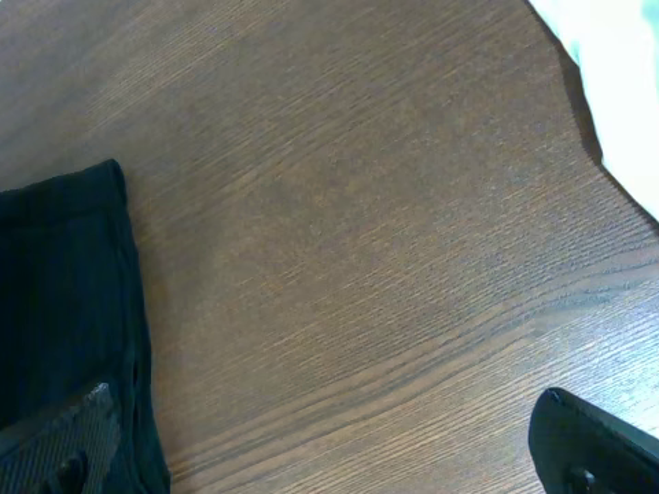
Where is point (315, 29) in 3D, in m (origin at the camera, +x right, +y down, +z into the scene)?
(-0.010, -0.153, 0.312)

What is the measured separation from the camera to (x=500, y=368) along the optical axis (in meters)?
0.27

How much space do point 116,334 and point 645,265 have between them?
0.34 meters

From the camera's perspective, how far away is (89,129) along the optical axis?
0.34m

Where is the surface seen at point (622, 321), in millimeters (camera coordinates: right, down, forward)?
(172, 44, 262)

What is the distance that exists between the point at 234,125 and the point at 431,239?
159mm

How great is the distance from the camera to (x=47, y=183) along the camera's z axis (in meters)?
0.33

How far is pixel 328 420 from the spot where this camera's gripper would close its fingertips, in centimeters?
20.5

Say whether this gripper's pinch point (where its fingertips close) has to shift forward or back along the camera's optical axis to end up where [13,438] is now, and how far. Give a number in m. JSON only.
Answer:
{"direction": "back", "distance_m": 0.029}

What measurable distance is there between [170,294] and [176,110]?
0.13 m

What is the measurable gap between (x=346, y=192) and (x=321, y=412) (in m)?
0.14

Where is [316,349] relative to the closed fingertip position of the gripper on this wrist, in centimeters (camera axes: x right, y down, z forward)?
(-0.7, 3.2, 19.5)

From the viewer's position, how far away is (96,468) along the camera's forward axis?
8.6 centimetres

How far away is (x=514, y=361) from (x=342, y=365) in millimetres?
105

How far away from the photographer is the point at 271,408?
0.958 feet

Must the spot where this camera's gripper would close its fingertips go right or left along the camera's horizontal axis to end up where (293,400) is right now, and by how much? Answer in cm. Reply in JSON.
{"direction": "left", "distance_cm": 2.2}

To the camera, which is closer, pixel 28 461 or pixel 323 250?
pixel 28 461

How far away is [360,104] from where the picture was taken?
30.1 cm

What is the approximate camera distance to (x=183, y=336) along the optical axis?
1.007 feet

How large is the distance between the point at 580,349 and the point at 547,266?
52 mm

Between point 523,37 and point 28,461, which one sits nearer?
point 28,461

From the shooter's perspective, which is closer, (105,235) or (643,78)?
(643,78)

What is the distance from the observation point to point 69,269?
1.039ft

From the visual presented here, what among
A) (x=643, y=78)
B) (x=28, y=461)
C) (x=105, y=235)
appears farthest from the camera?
(x=105, y=235)

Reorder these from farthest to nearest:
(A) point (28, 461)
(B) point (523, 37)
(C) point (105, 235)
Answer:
1. (C) point (105, 235)
2. (B) point (523, 37)
3. (A) point (28, 461)

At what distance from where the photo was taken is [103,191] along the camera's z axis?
32.0 cm

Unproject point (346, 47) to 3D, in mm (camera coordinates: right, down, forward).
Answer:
(12, -138, 307)
